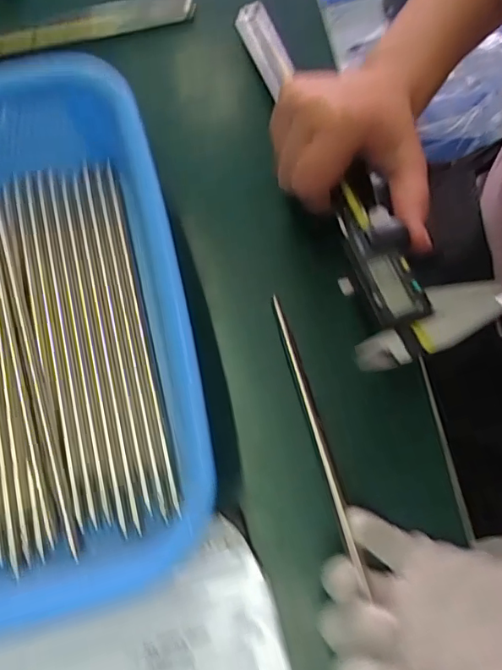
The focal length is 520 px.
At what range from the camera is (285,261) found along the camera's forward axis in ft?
1.13

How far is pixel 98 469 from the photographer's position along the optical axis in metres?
0.31

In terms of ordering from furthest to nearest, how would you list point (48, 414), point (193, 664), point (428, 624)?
point (48, 414) → point (193, 664) → point (428, 624)

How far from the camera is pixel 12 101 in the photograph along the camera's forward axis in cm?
30.8

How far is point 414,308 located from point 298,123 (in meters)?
0.12

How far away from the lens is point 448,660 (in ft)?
0.75

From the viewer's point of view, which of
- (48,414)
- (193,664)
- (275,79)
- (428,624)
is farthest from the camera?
(275,79)

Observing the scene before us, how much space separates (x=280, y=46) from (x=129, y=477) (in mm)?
301

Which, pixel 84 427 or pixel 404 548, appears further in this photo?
pixel 84 427

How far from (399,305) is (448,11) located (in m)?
0.20

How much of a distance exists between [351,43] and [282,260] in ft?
2.05

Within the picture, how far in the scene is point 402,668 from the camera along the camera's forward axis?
219 mm

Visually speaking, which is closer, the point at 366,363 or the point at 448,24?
the point at 366,363

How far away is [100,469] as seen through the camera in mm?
308

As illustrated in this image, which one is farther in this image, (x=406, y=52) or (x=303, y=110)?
(x=406, y=52)

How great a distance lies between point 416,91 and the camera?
31.9cm

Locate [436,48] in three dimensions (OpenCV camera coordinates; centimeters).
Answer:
(11.3, -17.4, 32.4)

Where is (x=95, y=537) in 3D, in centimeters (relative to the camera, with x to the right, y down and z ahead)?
(-8.6, 11.1, 28.5)

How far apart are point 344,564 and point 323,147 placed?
8.20 inches

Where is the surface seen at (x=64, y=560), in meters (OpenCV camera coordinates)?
(-0.100, 0.121, 0.277)

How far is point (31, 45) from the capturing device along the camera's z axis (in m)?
0.39

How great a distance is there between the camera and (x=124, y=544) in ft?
0.92

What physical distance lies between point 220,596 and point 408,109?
289mm
